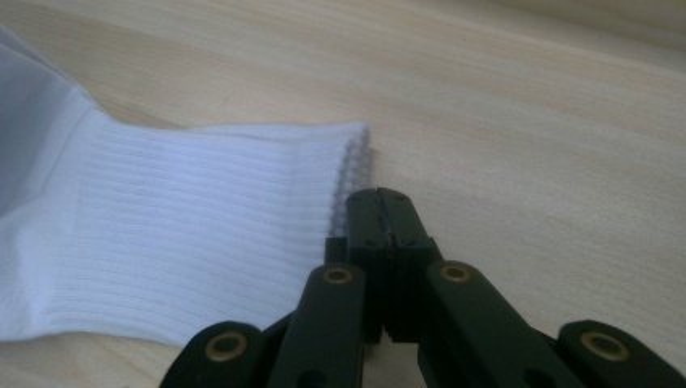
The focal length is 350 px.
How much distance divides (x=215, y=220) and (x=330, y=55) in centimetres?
7.3

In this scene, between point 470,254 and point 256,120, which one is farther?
point 256,120

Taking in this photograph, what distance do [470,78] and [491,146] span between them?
0.025m

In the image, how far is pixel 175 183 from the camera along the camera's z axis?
0.129 meters

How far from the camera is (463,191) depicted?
0.370 feet

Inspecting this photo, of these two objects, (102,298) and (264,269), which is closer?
(264,269)

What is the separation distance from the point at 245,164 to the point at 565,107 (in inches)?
4.07

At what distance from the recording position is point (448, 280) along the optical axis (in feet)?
0.219

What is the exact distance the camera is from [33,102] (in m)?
0.147

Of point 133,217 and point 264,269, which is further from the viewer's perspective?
point 133,217

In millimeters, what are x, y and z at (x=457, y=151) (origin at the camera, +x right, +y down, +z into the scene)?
(38, -14, 116)

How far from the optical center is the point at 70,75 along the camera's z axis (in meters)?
0.150

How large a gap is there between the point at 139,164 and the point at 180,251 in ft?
0.126

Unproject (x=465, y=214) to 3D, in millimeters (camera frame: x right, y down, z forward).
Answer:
(39, 7, 111)

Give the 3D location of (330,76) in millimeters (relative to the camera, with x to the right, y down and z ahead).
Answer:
(-4, -43, 129)

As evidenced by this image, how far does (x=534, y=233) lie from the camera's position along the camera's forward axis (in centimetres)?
10.7

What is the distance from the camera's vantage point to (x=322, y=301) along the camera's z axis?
0.202 feet

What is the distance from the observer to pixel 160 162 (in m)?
0.132

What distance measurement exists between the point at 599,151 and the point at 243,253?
112 millimetres

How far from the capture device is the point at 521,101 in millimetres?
115

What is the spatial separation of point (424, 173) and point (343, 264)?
55 mm
